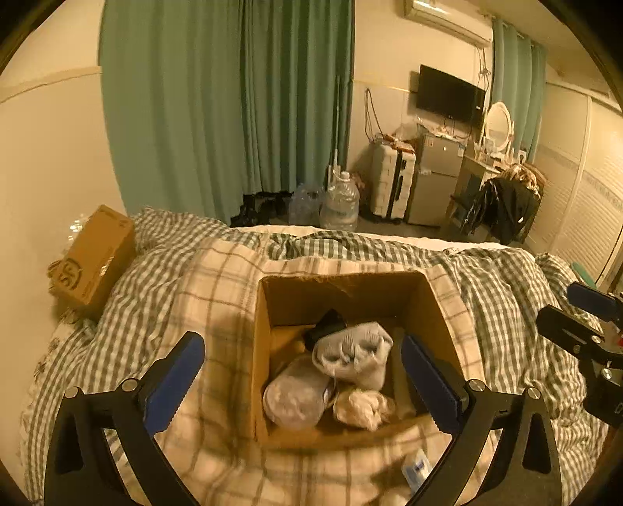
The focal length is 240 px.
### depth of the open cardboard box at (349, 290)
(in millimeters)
~306 mm

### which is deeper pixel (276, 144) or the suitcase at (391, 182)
pixel (276, 144)

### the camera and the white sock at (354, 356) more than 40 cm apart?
nope

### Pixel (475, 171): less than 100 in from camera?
yep

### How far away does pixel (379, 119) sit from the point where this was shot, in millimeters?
~1726 mm

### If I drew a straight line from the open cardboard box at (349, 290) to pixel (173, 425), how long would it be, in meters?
~0.281 m

